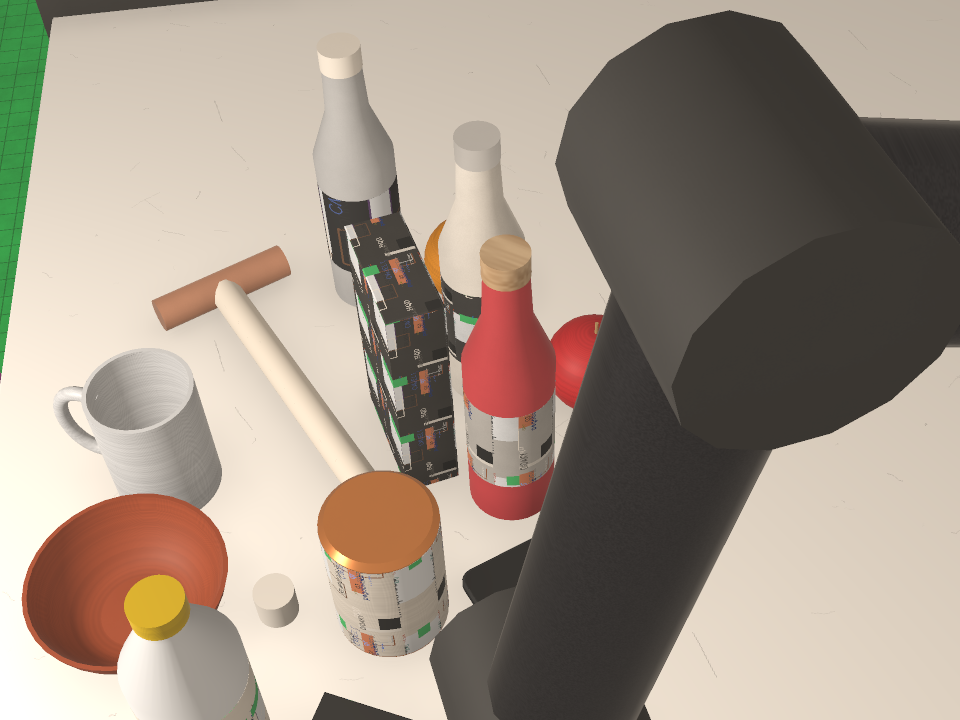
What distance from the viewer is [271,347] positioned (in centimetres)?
97.5

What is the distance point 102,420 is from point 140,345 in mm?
143

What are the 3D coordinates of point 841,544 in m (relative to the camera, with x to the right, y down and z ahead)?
(0.246, 0.125, 0.873)

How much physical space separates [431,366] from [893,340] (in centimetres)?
45.6

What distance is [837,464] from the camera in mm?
917

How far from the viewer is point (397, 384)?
0.825 metres

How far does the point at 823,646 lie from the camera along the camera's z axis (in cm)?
82.4

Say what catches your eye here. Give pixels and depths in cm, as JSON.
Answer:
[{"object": "hammer", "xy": [266, 349], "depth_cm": 97.4}, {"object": "bowl", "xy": [108, 564], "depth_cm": 87.1}]

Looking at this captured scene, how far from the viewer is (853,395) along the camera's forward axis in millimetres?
413

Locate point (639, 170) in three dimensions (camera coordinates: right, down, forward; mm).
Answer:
(49, -59, 397)

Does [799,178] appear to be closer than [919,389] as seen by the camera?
Yes

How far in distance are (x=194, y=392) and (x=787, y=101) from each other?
555 mm

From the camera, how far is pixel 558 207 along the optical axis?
110.4 centimetres

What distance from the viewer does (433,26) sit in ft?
4.214

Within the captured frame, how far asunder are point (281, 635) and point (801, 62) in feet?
1.845

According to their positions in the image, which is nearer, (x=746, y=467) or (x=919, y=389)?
(x=746, y=467)

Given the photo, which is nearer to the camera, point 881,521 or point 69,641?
point 69,641

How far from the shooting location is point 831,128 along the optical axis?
15.08 inches
